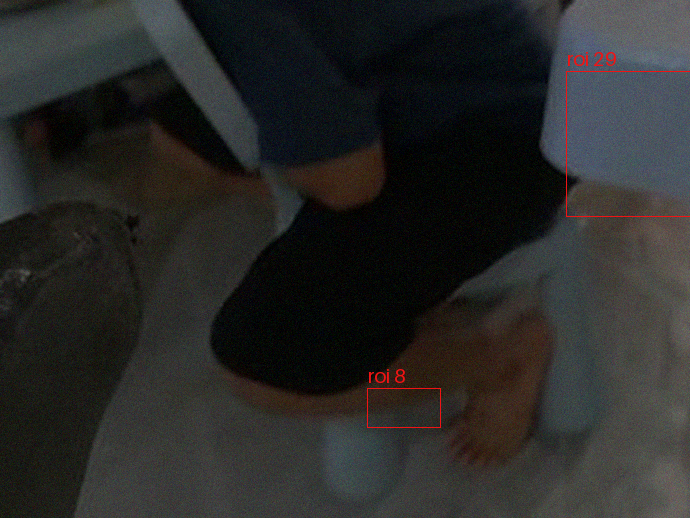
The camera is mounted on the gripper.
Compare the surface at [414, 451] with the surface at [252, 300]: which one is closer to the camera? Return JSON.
{"value": "surface at [252, 300]"}
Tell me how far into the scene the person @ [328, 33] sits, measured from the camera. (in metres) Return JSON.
{"value_m": 0.795}
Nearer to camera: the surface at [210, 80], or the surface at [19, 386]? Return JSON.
{"value": "surface at [19, 386]"}
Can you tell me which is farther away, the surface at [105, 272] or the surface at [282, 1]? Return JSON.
{"value": "surface at [282, 1]"}
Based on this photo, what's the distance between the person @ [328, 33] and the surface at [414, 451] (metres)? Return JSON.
{"value_m": 0.529}
